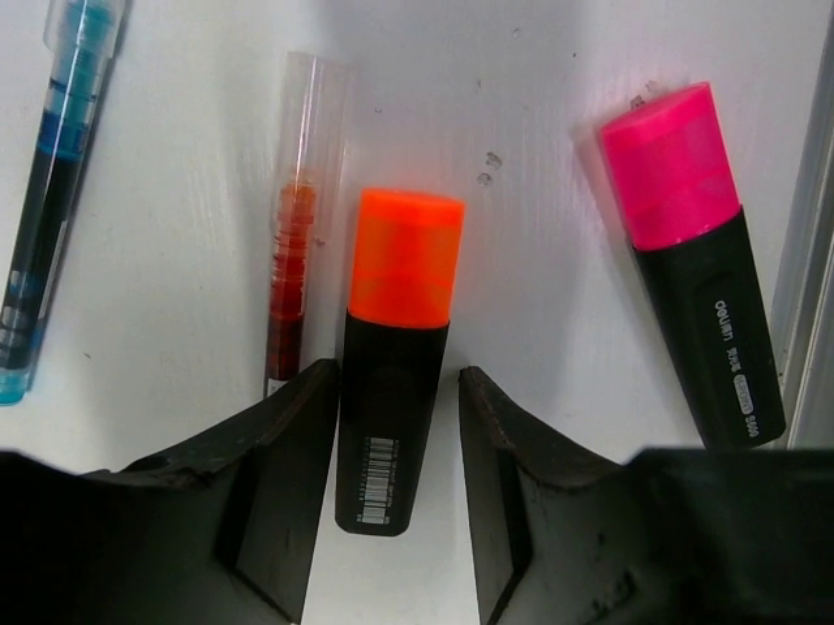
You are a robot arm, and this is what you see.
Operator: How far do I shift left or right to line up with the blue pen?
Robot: Left by 2.8 inches.
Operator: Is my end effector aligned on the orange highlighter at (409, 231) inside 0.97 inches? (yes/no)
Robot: No.
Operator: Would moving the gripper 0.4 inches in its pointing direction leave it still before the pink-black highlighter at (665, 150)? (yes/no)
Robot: Yes.
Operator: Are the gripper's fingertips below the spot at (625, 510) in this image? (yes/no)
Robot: No.
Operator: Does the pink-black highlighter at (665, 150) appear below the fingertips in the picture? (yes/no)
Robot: No.
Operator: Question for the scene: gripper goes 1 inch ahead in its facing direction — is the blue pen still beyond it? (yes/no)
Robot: Yes.
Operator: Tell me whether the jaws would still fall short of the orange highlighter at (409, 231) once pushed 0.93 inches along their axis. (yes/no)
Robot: No.
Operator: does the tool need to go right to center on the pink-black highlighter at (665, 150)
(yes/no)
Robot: Yes.
